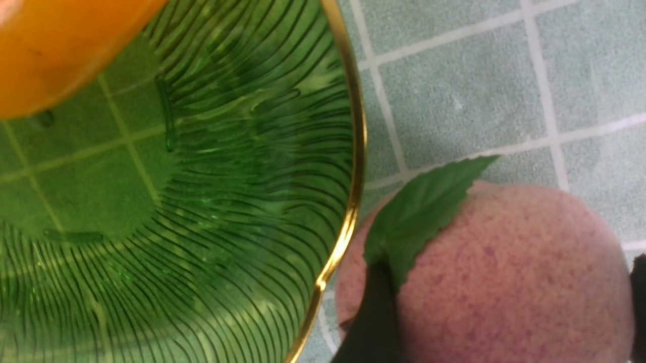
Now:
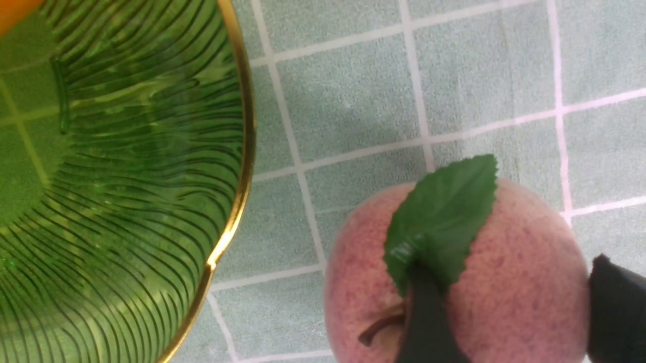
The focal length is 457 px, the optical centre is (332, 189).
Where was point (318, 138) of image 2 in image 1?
[426, 143]
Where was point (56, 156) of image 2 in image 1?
[164, 173]
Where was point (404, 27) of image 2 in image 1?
[524, 13]
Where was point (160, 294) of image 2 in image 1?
[268, 308]
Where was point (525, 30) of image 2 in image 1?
out of view
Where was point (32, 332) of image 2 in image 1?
[147, 343]
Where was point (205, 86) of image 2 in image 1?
[307, 96]
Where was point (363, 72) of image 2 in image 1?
[477, 67]
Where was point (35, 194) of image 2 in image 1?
[146, 211]
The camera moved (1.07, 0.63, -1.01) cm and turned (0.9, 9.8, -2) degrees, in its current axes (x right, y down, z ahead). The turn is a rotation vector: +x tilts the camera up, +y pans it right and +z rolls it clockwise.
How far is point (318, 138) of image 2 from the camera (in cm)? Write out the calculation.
Same point in image 1: (426, 143)
Lens distortion: small
Corrected for the turn = (426, 143) rotated by (-0.9, -9.8, 2) degrees = (348, 153)
Disparity in x = 348 - 318 = 30 px
Pixels from centre = 348 - 332 = 16 px
Depth = (focal length * move right - pixels from centre * move ahead) / disparity = (457 * 1.07 - 16 * (-1.01)) / 30 = (488.99 - (-16.16)) / 30 = 505.15 / 30 = 16.8 cm
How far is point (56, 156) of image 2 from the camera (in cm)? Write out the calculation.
Same point in image 1: (164, 173)
Lens distortion: small
Corrected for the turn = (164, 173) rotated by (-0.9, -9.8, 2) degrees = (69, 171)
Disparity in y = 171 - 156 = 15 px
Pixels from centre = 171 - 189 = -18 px
Depth = (focal length * move down - pixels from centre * move ahead) / disparity = (457 * 0.63 - (-18) * (-1.01)) / 15 = (287.91 - 18.18) / 15 = 269.73 / 15 = 18.0 cm
